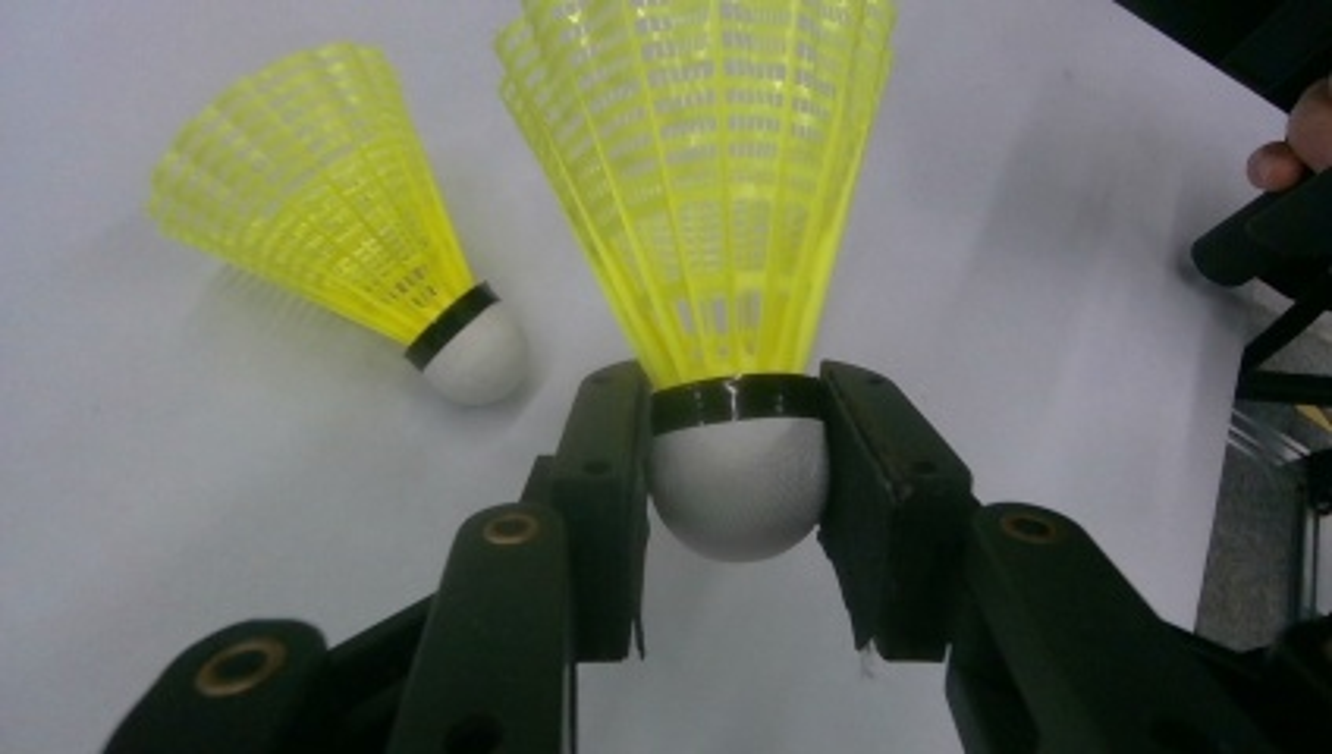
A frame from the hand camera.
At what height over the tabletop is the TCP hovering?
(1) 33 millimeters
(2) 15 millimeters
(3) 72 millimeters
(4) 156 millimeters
3
